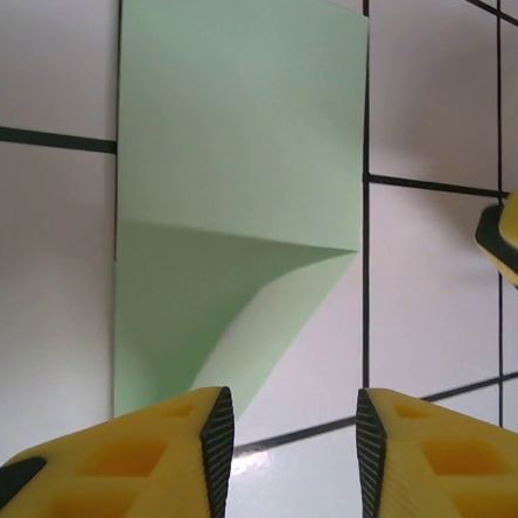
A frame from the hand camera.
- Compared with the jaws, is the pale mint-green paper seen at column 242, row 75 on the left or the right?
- Should be left.
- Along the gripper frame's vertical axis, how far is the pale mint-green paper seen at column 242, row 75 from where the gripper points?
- It's 5 centimeters up in the gripper's frame.
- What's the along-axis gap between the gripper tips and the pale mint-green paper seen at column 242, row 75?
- That'd be 10 centimeters.
